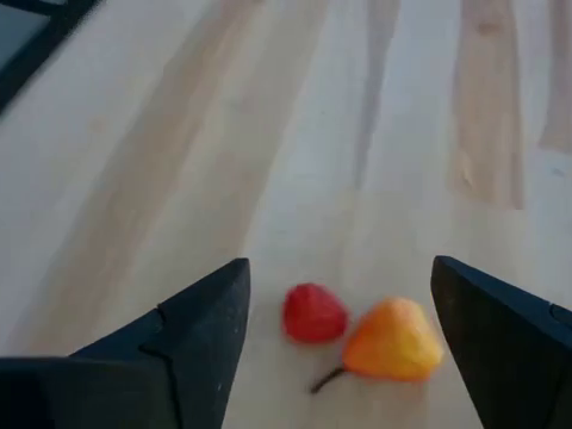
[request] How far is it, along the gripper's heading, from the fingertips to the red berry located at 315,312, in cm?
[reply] 3
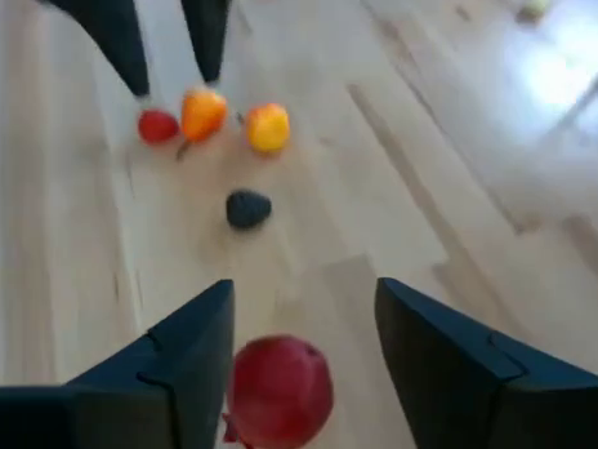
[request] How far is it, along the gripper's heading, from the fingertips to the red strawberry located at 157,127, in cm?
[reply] 19
